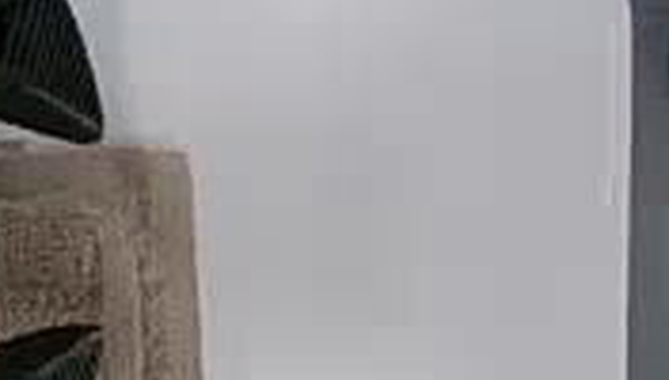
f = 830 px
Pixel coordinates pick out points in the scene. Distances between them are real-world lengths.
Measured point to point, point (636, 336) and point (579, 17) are 63 in apart.
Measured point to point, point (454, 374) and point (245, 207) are 5 in apart.
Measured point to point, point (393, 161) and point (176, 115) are 3 in apart.
